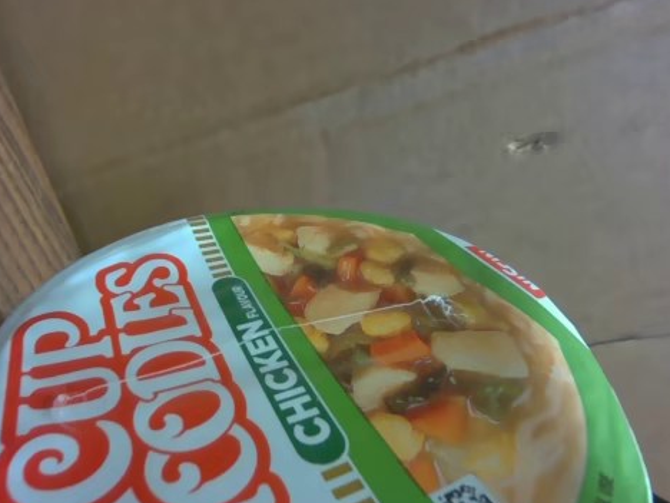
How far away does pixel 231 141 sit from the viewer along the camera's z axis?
0.721ft

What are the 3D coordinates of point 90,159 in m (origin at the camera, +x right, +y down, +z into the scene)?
(-0.129, -0.048, 0.233)

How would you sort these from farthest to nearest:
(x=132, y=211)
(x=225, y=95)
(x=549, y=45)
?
(x=132, y=211), (x=225, y=95), (x=549, y=45)

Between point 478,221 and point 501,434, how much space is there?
149mm

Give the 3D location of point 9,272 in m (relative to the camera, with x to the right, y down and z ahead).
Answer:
(-0.143, 0.010, 0.190)

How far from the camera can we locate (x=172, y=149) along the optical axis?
22.5cm

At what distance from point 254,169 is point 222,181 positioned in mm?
18

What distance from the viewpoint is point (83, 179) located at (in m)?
0.235

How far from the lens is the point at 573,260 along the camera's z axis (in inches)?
8.47

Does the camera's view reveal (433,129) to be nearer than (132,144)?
Yes

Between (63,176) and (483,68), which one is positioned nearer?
(483,68)

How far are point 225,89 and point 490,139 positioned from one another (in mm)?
121

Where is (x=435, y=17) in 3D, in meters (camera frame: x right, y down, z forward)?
(0.041, -0.095, 0.193)

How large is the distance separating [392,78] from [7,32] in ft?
0.635

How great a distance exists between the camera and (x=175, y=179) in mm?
230

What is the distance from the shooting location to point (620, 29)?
0.186 meters

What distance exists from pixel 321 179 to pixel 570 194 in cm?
10.7

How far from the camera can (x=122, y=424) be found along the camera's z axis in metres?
0.070

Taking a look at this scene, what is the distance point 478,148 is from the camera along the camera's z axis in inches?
8.11

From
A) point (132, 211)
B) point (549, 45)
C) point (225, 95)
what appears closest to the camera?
point (549, 45)

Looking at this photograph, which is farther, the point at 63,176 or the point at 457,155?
the point at 63,176

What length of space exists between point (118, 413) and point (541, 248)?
0.634 ft

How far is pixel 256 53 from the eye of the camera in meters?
0.206
